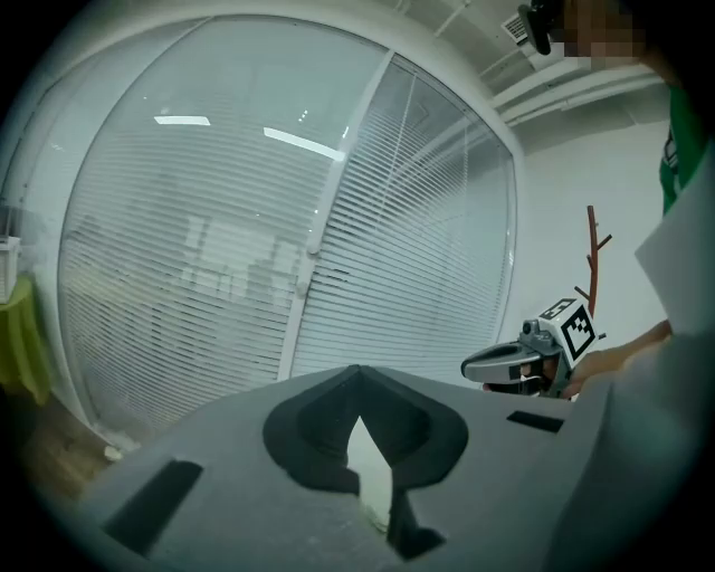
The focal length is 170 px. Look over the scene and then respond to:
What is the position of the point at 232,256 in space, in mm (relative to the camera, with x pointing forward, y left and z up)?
(372, 315, 70)

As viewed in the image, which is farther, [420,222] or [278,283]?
[420,222]

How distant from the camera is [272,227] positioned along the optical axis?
0.398m

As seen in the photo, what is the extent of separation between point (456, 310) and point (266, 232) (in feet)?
2.521

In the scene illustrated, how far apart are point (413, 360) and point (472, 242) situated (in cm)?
59.3

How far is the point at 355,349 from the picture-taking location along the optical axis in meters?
0.516

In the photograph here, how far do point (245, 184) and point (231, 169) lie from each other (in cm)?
6.7

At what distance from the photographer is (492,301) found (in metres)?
0.809

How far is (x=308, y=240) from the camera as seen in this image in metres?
0.421

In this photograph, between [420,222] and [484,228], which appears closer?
[420,222]

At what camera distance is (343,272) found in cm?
48.5

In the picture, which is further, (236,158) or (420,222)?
(420,222)

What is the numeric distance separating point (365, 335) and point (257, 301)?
1.103 ft

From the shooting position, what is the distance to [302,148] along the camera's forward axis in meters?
0.398

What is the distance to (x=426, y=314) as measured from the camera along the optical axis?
60.7 centimetres

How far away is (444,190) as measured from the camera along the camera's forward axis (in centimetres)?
60.4

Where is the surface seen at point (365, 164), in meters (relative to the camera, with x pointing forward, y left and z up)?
(0.475, -0.030, 0.383)
